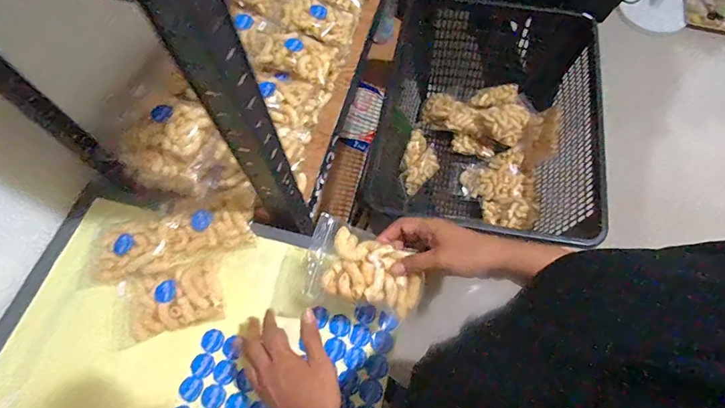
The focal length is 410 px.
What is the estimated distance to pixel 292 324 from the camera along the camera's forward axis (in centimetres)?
53.5

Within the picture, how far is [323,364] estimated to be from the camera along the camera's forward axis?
1.391ft

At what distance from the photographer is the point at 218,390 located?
1.651ft

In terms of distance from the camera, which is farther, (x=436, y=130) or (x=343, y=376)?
(x=436, y=130)

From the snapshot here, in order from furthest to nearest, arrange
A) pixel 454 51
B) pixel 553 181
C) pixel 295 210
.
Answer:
pixel 454 51
pixel 553 181
pixel 295 210

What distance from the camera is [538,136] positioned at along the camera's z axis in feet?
2.968

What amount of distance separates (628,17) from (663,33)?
170mm

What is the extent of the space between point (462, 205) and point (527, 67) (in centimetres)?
35.1

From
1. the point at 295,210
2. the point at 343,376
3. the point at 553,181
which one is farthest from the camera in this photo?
the point at 553,181

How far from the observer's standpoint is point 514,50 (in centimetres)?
91.8

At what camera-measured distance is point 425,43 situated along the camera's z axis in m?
1.013

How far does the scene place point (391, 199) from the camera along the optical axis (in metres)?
1.017

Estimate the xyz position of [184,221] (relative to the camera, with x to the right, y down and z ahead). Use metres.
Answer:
(-0.241, 0.023, 0.578)

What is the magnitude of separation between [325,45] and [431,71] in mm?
454

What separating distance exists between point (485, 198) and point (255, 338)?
2.106 feet

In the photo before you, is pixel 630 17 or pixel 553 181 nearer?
pixel 553 181

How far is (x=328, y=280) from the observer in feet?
1.524

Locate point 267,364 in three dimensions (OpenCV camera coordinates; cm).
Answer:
(-9.8, 16.6, 43.7)

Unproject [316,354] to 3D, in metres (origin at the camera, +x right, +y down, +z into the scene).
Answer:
(-0.046, 0.154, 0.428)

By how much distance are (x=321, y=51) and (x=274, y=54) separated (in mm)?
72

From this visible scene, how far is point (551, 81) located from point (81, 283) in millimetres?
956

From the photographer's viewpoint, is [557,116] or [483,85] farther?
[483,85]

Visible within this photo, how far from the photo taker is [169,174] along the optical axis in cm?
58.4
